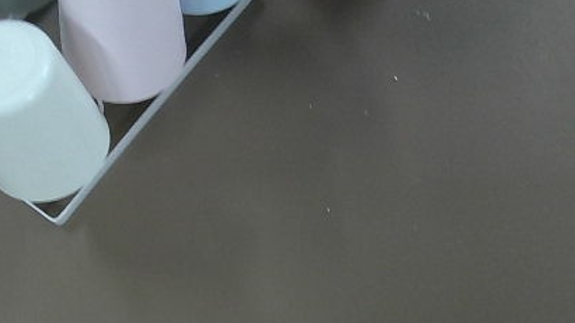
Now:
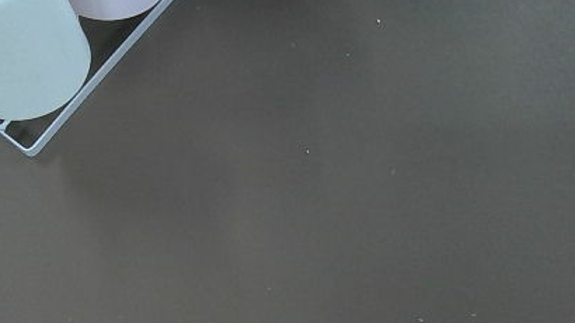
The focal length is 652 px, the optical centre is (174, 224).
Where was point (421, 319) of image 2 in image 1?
out of view
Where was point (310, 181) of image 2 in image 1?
[331, 240]
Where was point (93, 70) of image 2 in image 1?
[114, 143]
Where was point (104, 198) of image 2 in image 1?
[130, 264]
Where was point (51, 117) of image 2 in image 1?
[75, 193]
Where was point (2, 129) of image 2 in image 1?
[30, 202]
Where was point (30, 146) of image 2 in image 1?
[57, 216]
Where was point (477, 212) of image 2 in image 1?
[501, 265]
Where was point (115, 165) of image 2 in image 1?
[140, 230]
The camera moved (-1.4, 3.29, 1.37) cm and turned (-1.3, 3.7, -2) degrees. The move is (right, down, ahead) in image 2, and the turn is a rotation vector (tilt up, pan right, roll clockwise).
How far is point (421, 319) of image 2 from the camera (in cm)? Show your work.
In image 1: out of view, so can't triangulate
Estimated depth ≈ 43.1 cm
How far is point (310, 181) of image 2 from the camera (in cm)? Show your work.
In image 1: (331, 240)
Lens distortion: small
Corrected for the turn = (331, 240) rotated by (1.3, -3.7, 2) degrees = (287, 230)
Parallax in y = 230 - 181 = 49 px
Pixels from centre = 230 - 224 = 6 px
Depth = (focal length * move down - pixels from centre * move ahead) / parallax = (652 * 3.29 - 6 * 1.37) / 49 = (2145.08 - 8.22) / 49 = 2136.86 / 49 = 43.6 cm
